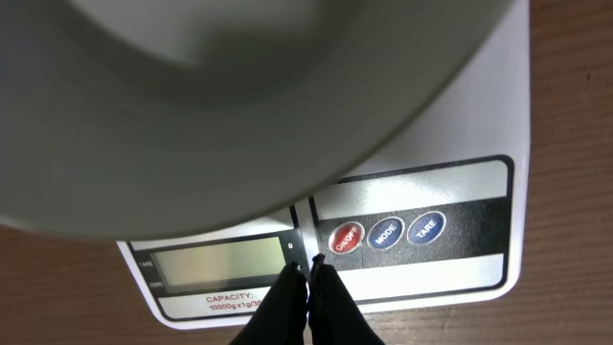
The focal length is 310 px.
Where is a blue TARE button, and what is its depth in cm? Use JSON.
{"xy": [426, 228], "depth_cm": 11.1}
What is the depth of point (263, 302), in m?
0.07
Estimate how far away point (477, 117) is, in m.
0.10
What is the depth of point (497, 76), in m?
0.09
